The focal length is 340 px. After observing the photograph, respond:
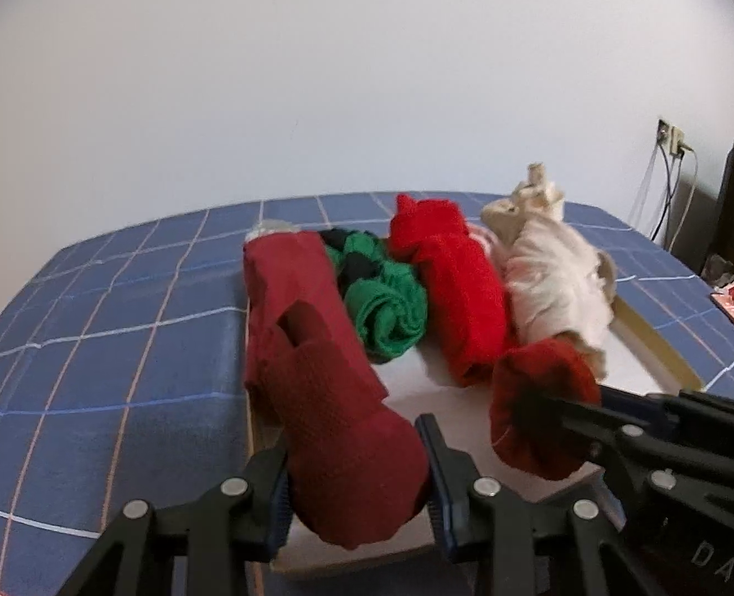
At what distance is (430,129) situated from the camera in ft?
1.823

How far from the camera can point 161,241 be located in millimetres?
418

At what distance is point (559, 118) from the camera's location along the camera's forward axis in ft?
1.869

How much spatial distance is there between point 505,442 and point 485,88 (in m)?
0.625

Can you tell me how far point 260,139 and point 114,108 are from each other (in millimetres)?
285

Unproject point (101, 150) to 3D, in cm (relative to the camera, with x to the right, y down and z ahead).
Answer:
(-46.7, -28.4, 42.7)

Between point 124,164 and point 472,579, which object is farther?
point 124,164

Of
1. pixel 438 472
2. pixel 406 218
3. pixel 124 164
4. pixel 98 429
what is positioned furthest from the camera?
pixel 124 164

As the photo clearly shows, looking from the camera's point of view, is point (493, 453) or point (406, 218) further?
point (406, 218)

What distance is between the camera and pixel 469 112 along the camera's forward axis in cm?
54.6

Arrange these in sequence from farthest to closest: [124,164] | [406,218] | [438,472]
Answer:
[124,164], [406,218], [438,472]

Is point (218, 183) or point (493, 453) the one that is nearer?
point (493, 453)

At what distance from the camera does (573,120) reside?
57.4 cm

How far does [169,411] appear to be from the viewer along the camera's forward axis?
0.178m

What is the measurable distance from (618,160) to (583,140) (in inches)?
5.93

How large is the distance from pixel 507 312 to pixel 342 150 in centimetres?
44.7

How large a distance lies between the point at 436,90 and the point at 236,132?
349mm

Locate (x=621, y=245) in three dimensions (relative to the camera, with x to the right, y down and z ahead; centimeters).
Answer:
(45.7, -10.9, 48.5)

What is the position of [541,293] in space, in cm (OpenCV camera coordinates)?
(11.6, -0.6, 20.6)

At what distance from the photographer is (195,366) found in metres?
0.213

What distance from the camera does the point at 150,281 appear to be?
319 millimetres

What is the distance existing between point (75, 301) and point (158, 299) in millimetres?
140

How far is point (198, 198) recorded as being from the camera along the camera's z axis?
1.745 feet
